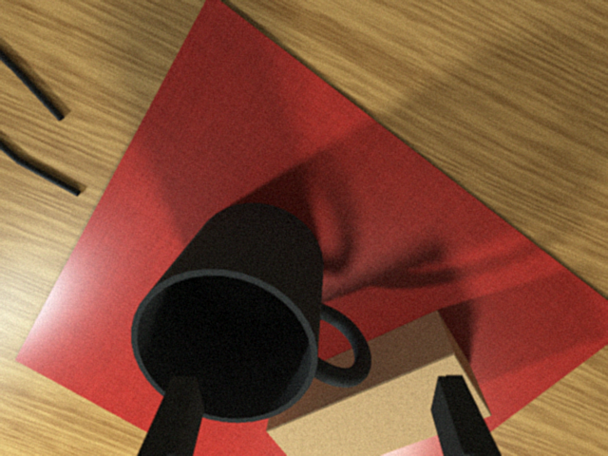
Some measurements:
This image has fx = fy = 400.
Estimate the distance between the camera and the mug near (244, 318). Tell me briefly. Approximately 28.6 cm.
Looking at this frame, how far are the fingertips from the spot at pixel (448, 362)? Tell me briefly. 14.8 cm away.
how far do the fingers have to go forward to get to the box near (380, 398)
Tell me briefly. Close to 8.5 cm.
Horizontally speaking, is the mug near (244, 318) right of the tool tip? Answer yes or no. No
Can you tell me the distance from the gripper's fingers to the spot at pixel (534, 56)? Answer in a sentence. It's 20.7 cm.
